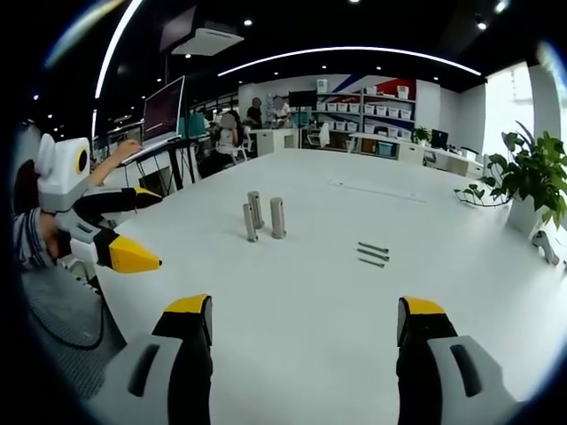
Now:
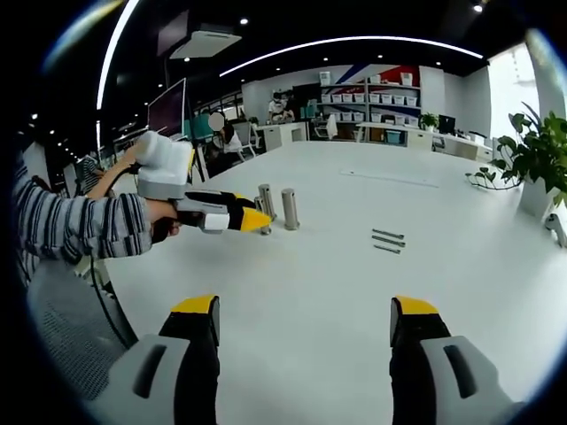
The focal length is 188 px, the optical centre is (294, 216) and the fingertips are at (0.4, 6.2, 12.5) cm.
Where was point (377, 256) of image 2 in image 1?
[362, 269]
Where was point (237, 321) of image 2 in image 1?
[229, 325]
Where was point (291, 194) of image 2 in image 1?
[279, 203]
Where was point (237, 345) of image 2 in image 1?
[230, 348]
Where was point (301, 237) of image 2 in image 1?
[288, 246]
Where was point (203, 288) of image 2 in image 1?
[192, 289]
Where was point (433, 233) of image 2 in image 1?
[418, 247]
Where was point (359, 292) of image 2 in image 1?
[343, 303]
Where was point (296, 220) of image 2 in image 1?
[283, 228]
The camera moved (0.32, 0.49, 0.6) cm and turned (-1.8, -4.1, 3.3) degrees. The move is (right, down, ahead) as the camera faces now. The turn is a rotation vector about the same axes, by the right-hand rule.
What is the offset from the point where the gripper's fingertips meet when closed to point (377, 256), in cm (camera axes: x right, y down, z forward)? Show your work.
Match in image 1: (362, 269)
Lens distortion: small
Without the rotation = (362, 269) rotated by (1.8, 4.1, -3.3) degrees = (380, 260)
Parallax in y = 260 - 256 = 4 px, too small to triangulate
Estimated depth ~ 22.6 cm
Right of the camera ~ 11.0 cm
Down from the camera ~ 5.3 cm
Offset = (right, down, depth) - fingertips = (11.0, 5.3, 22.6) - (0.4, 6.2, 12.5) = (10.6, -0.9, 10.1) cm
If I closed now, would that point be between the fingertips? no
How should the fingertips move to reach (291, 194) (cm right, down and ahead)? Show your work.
Match in image 1: (279, 203)
Lens distortion: small
Without the rotation = (279, 203) rotated by (1.8, 4.1, -3.3) degrees = (292, 198)
Parallax in y = 198 - 194 = 4 px, too small to triangulate
Estimated depth ~ 27.6 cm
Right of the camera = (x - centre x) * depth / focal length = (291 - 294) * 27.6 / 188 = -0.4 cm
Down from the camera = (y - centre y) * depth / focal length = (194 - 216) * 27.6 / 188 = -3.2 cm
Offset = (right, down, depth) - fingertips = (-0.4, -3.2, 27.6) - (0.4, 6.2, 12.5) = (-0.8, -9.4, 15.1) cm
If I closed now, would that point be between the fingertips? no
